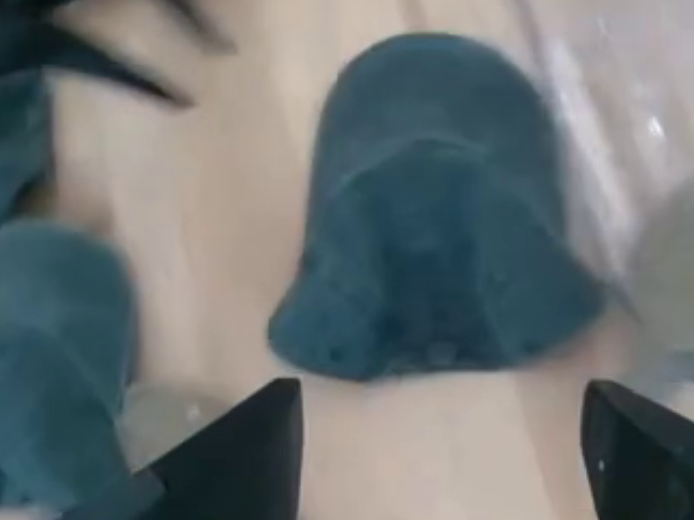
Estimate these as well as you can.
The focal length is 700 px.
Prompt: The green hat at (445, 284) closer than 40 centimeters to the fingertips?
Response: Yep

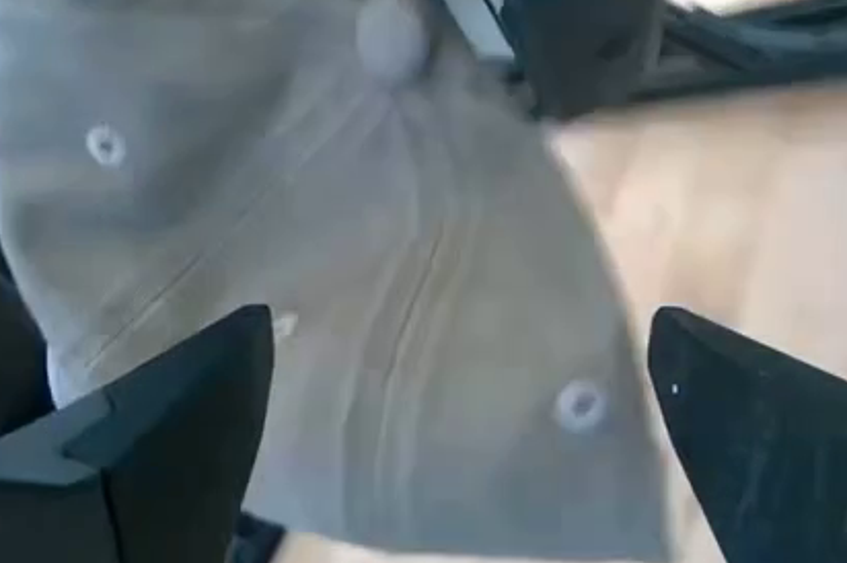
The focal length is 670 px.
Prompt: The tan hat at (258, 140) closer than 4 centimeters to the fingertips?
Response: Nope

